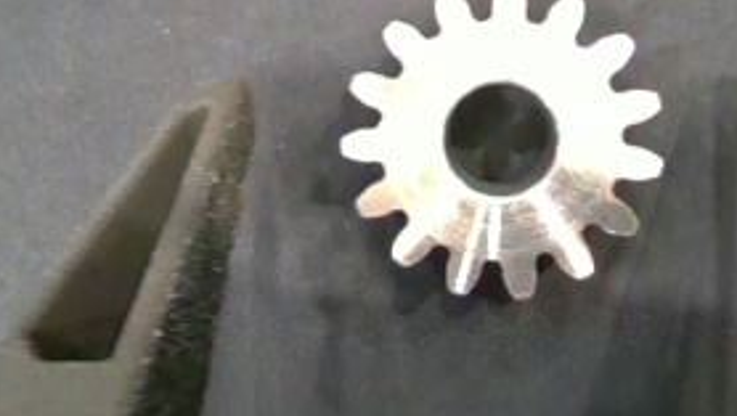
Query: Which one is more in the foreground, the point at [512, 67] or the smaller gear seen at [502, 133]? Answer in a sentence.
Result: Of the point at [512, 67] and the smaller gear seen at [502, 133], nearest the camera position is the point at [512, 67].
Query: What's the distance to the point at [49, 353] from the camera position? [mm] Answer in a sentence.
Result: Relative to the camera, the point at [49, 353] sits at a depth of 85 millimetres.
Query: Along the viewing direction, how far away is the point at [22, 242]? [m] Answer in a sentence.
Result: The point at [22, 242] lies at roughly 0.152 metres from the camera.
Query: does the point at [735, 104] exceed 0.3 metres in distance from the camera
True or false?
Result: False.
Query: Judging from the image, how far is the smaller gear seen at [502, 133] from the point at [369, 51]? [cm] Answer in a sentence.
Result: A string stretched from the smaller gear seen at [502, 133] to the point at [369, 51] would measure 2.6 centimetres.
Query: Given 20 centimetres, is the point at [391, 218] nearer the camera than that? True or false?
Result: True.
